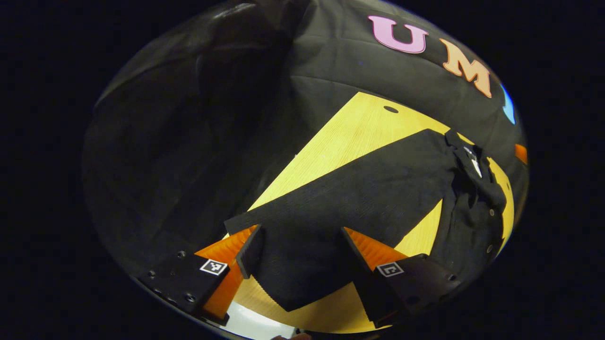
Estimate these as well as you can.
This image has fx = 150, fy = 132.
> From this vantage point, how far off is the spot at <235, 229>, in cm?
13.2cm from the camera.
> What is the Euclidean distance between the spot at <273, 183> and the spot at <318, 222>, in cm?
Estimated: 7.4cm.
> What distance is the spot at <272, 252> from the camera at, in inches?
The camera is 4.6in from the spot at <272, 252>.
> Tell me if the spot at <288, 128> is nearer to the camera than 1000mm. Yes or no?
Yes.
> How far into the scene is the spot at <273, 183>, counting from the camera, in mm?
The depth is 176mm.
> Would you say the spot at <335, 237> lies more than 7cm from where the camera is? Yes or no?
Yes.
